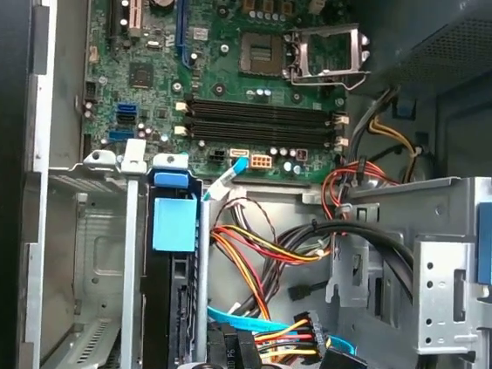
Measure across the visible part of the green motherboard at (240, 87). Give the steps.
True size ≈ 24.1 cm
Edge pixels: (86, 81), (344, 92)
Size in pixels = √((344 − 86)² + (92 − 81)²) = 258 px
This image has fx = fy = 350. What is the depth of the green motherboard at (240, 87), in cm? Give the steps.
Depth = focal length × true size ÷ size in pixels = 350 × 24.1 ÷ 258 = 32.7 cm
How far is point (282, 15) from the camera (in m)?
0.321
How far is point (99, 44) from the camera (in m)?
0.305
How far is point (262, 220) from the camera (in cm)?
33.4
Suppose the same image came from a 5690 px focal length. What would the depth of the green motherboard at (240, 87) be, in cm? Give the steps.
Depth = focal length × true size ÷ size in pixels = 5690 × 24.1 ÷ 258 = 531.5 cm
